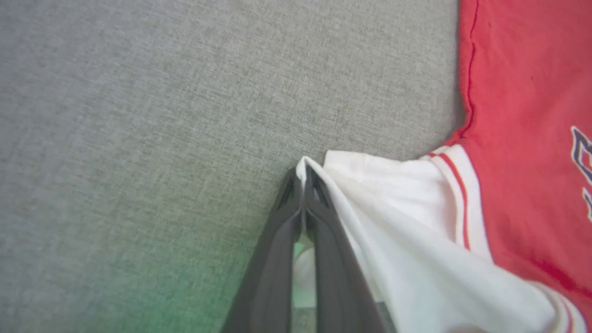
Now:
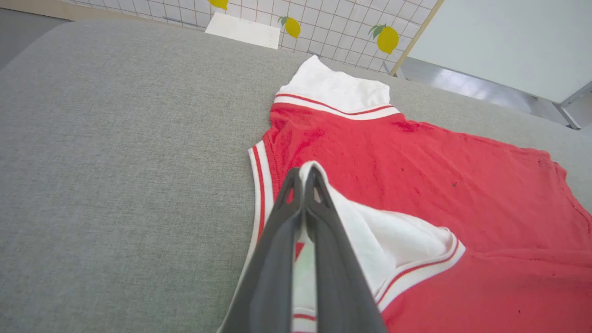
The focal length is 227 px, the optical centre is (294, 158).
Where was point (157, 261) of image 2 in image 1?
[240, 80]
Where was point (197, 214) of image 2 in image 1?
[302, 37]
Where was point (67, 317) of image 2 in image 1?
[104, 117]
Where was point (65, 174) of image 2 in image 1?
out of view
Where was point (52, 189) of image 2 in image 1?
out of view
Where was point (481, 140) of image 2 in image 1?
out of view
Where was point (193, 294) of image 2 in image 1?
[286, 139]
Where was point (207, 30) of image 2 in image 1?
out of view
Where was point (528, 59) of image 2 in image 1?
out of view
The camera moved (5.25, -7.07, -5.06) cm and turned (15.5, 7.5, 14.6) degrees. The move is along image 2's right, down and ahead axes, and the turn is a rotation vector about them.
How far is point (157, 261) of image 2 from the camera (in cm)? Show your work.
Same point in image 1: (240, 80)
Lens distortion: small
With the camera's turn undone = (240, 80) rotated by (-15.5, -7.5, -14.6) degrees = (200, 161)
Disparity in y = 161 − 261 = -100 px
Pixels from centre = 161 − 158 = 3 px
Depth = (focal length × move down − pixels from centre × move ahead) / disparity = (227 × (-7.07) − 3 × (-5.06)) / (-100) = (-1604.89 − (-15.18)) / (-100) = -1589.71 / (-100) = 15.9 cm
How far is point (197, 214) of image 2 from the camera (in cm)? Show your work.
Same point in image 1: (302, 37)
Lens distortion: small
With the camera's turn undone = (302, 37) rotated by (-15.5, -7.5, -14.6) degrees = (252, 111)
Disparity in y = 111 − 214 = -103 px
Pixels from centre = 111 − 158 = -47 px
Depth = (focal length × move down − pixels from centre × move ahead) / disparity = (227 × (-7.07) − (-47) × (-5.06)) / (-103) = (-1604.89 − 237.82) / (-103) = -1842.71 / (-103) = 17.9 cm
